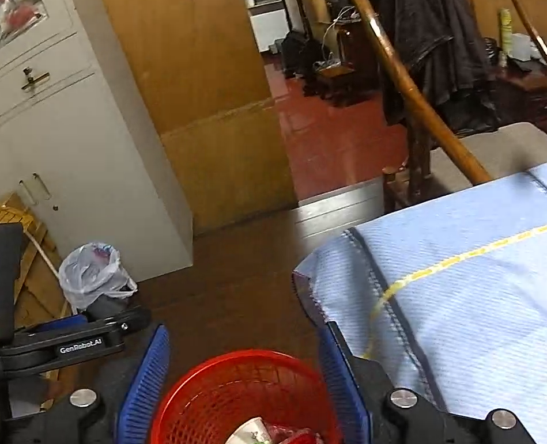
- Can you see the bag-lined bin?
- yep
- From the camera, how far is pixel [446, 380]?
- Maybe 0.5 ft.
